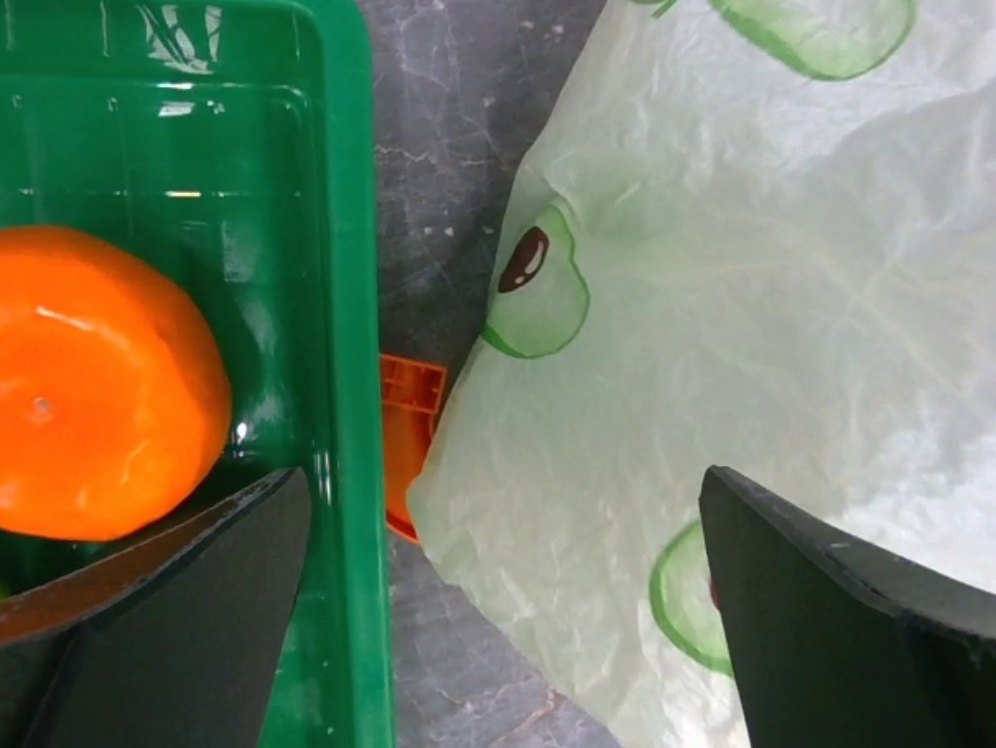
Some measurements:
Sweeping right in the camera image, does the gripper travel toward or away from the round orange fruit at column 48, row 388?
Away from.
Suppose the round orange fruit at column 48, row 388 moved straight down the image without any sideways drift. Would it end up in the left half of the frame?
Yes.
